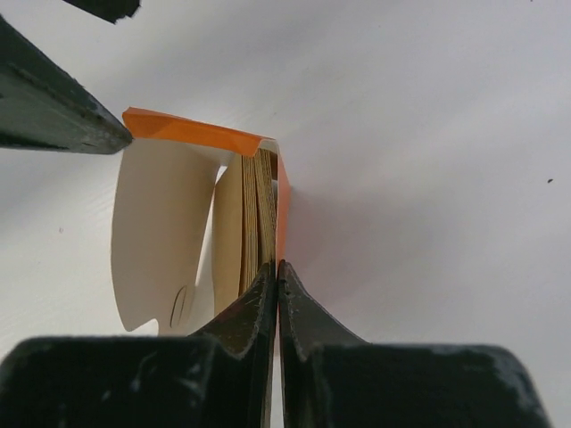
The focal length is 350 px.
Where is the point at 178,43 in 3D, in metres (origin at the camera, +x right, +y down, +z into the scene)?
(-0.078, -0.127, 0.254)

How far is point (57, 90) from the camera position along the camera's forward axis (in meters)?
0.06

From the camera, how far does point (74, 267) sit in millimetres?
255

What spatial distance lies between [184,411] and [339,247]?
8.29 inches

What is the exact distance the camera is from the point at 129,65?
0.26 metres

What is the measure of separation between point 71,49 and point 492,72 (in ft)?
0.99

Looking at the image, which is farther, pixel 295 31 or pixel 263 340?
pixel 295 31

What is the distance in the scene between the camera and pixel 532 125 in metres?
0.23

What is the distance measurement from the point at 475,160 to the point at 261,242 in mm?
158

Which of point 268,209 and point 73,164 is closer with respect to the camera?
point 268,209

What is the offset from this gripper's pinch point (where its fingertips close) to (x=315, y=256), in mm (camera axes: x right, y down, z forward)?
(24, 6, 87)

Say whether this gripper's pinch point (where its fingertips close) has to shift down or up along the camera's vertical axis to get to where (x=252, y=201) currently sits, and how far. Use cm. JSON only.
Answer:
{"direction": "up", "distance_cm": 2.7}

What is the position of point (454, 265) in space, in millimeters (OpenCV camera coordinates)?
(110, 31, 226)

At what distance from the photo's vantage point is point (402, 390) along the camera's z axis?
0.03 m

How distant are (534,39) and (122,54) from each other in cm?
28.7

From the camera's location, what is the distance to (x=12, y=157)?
0.26 meters

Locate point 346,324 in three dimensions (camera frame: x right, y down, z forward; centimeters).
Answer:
(4.1, 7.1, 23.2)

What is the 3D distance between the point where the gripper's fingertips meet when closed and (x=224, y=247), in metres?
0.07

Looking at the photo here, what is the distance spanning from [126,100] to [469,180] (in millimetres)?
248

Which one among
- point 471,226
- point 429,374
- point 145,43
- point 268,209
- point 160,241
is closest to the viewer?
point 429,374

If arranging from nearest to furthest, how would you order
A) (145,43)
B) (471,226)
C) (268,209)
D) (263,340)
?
(263,340)
(268,209)
(471,226)
(145,43)

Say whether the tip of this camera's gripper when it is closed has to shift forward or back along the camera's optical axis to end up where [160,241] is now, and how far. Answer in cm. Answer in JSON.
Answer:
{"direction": "forward", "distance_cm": 4.5}

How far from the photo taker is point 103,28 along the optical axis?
0.856ft

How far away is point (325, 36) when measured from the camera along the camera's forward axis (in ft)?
0.80

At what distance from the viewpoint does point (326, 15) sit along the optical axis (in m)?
0.24

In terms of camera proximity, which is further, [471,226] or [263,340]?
[471,226]

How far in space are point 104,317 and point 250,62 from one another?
211 mm
